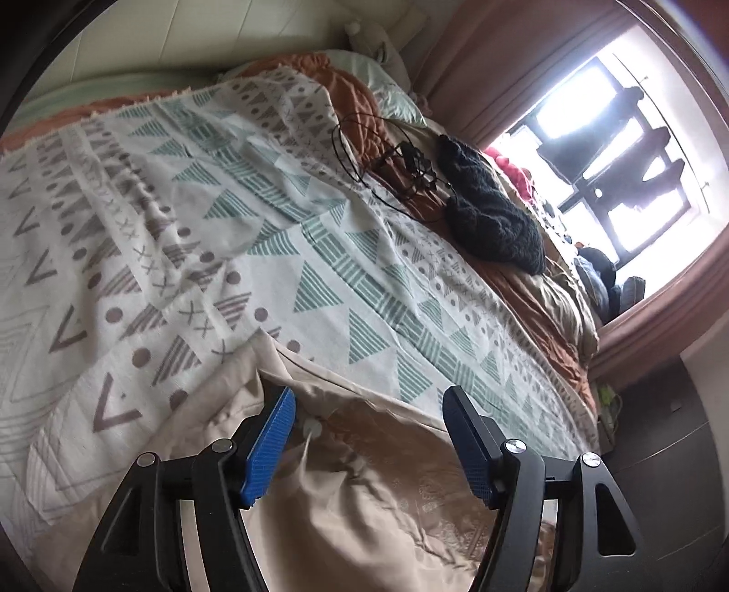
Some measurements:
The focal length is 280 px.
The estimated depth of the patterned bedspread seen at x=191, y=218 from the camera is 10 in.
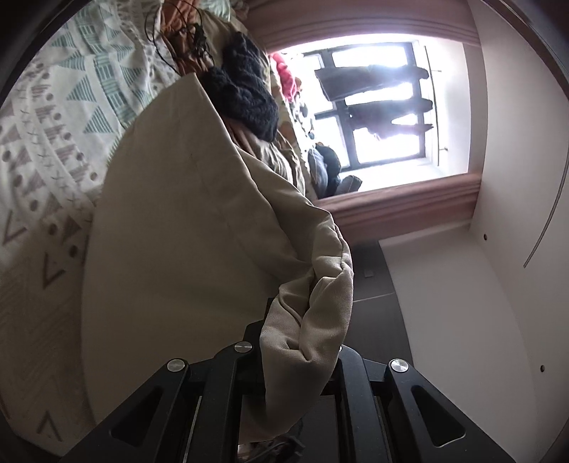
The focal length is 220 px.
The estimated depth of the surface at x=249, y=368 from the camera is 3 in.
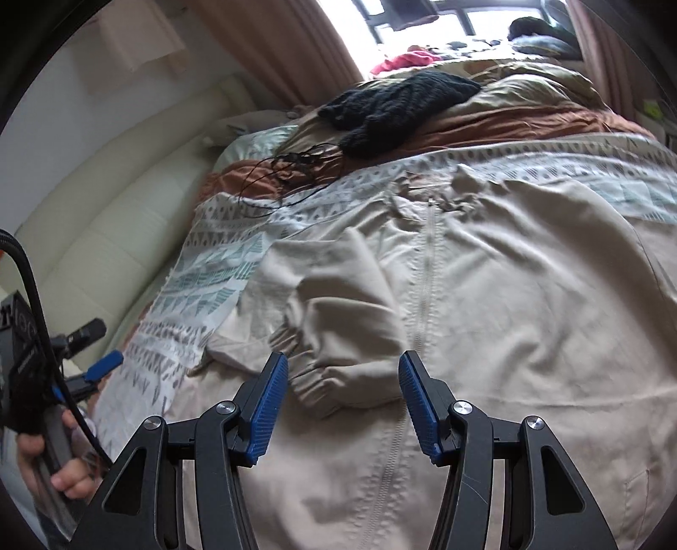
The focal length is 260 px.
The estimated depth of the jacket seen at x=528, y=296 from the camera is 9 in.
